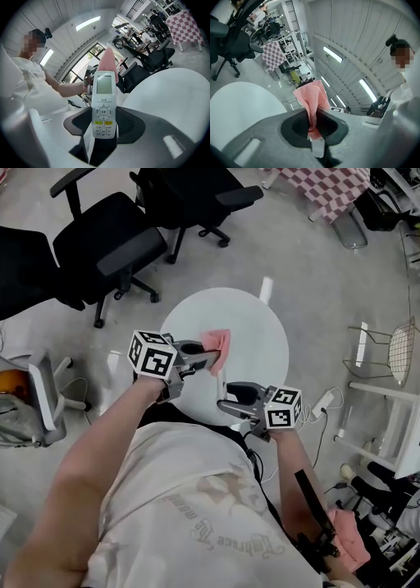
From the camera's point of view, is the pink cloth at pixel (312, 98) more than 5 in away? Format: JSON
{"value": false}
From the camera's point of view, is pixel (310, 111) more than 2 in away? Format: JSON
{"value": true}
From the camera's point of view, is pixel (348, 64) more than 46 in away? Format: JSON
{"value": true}
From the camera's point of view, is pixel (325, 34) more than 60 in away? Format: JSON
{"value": true}
